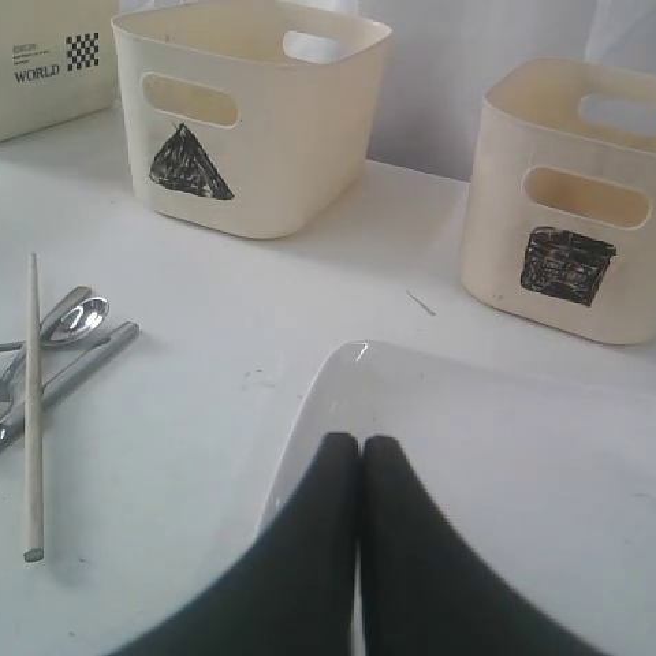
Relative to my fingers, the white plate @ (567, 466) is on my right.
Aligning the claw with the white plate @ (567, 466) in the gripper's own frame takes 11.8 cm right and 14.8 cm down.
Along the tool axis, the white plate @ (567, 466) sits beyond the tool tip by 21.7 cm.
